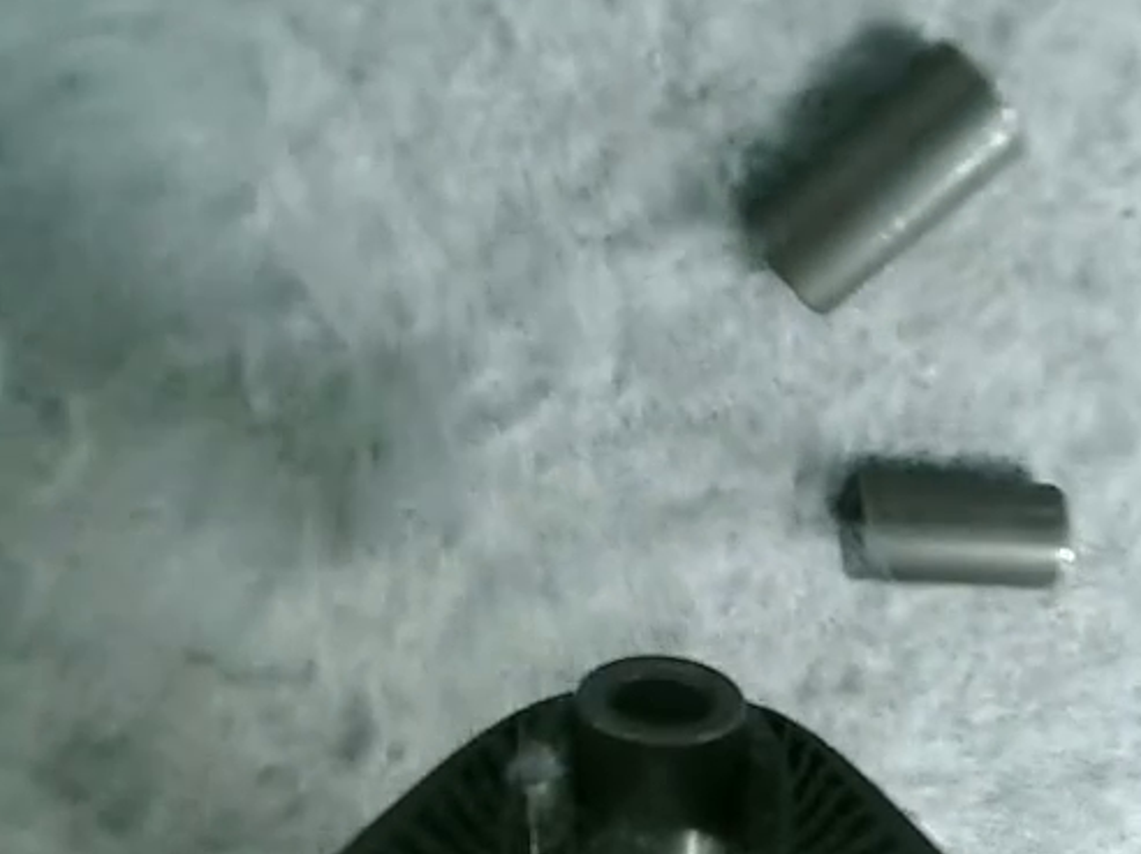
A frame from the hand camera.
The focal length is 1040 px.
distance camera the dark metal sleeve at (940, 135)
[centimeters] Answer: 13.1 cm
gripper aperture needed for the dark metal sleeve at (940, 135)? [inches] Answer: 0.6 in
